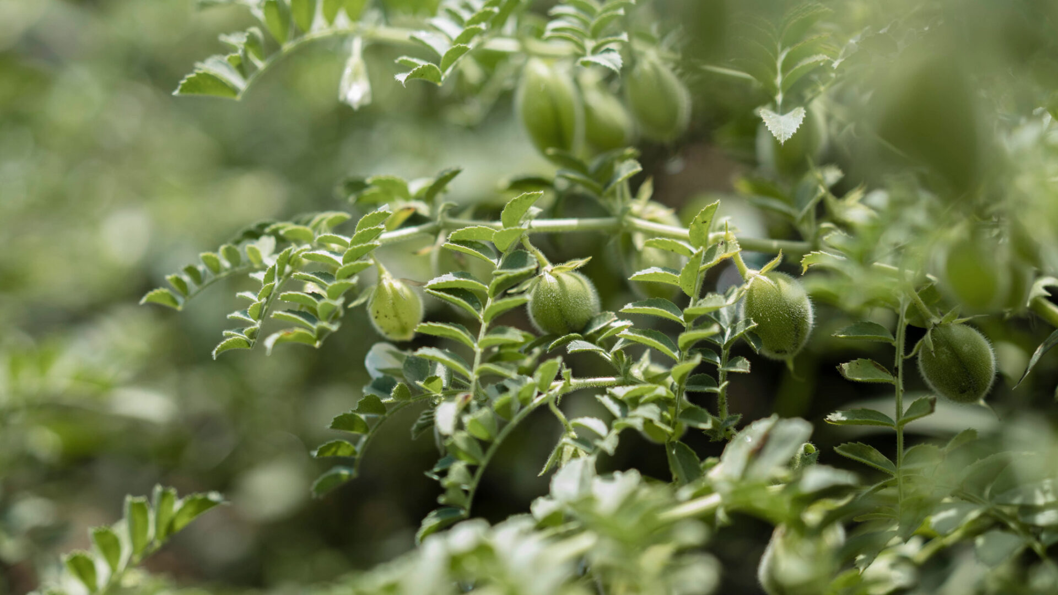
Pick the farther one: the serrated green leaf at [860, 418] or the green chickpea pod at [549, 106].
For the serrated green leaf at [860, 418] versus the green chickpea pod at [549, 106], the deeper object is the green chickpea pod.

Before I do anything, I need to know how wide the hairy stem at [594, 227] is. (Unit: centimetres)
To fit around the hairy stem at [594, 227], the fingers should spread 0.3cm.

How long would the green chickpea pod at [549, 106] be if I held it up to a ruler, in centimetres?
Based on the photo, the length of the green chickpea pod at [549, 106] is estimated at 2.6cm.

